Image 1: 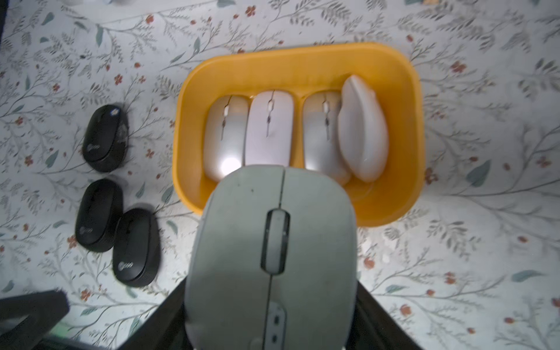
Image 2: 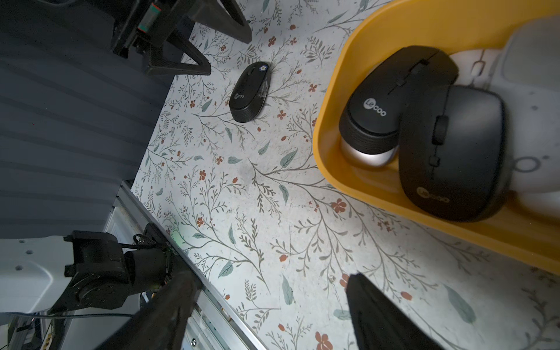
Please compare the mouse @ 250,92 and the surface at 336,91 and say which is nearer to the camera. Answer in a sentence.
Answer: Of the mouse @ 250,92 and the surface at 336,91, the shallower in depth is the surface at 336,91.
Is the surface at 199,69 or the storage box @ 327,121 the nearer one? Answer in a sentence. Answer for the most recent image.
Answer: The surface at 199,69 and the storage box @ 327,121 differ in depth, and the closer of them is the storage box @ 327,121.
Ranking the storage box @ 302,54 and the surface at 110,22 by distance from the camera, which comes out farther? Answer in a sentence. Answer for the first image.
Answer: Checking the storage box @ 302,54 against the surface at 110,22, the farther from the camera turns out to be the surface at 110,22.
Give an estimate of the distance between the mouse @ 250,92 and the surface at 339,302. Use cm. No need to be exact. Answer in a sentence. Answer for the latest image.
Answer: Measured in 3D, the distance from the mouse @ 250,92 to the surface at 339,302 is 28 centimeters.
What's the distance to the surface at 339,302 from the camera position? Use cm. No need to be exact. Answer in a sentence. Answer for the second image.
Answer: The distance from the camera to the surface at 339,302 is 20 centimeters.
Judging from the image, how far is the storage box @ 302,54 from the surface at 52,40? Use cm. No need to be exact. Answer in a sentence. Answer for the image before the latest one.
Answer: The segment joining the storage box @ 302,54 and the surface at 52,40 has a length of 48 centimeters.
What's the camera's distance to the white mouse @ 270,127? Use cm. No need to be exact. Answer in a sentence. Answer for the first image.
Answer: The distance from the camera to the white mouse @ 270,127 is 24 centimeters.
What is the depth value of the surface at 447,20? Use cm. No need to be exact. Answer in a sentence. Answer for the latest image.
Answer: From the lens, the surface at 447,20 is about 16 centimeters away.
